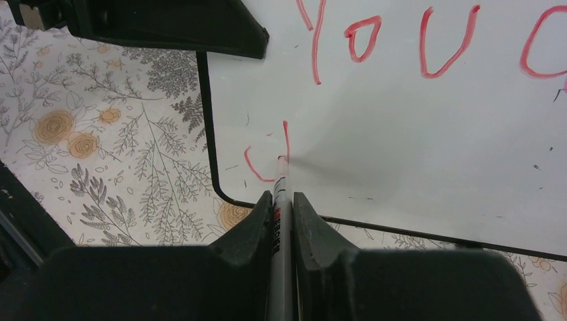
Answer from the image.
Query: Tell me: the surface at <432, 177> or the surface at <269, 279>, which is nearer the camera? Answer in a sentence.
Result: It's the surface at <269, 279>.
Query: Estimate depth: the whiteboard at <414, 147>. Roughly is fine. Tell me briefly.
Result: Estimated at 182 mm.
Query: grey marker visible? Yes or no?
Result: Yes
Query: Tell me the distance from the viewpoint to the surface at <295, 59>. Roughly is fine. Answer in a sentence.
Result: It's about 159 mm away.
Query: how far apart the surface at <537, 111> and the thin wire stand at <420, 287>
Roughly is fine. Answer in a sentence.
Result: I can't see the thin wire stand here.
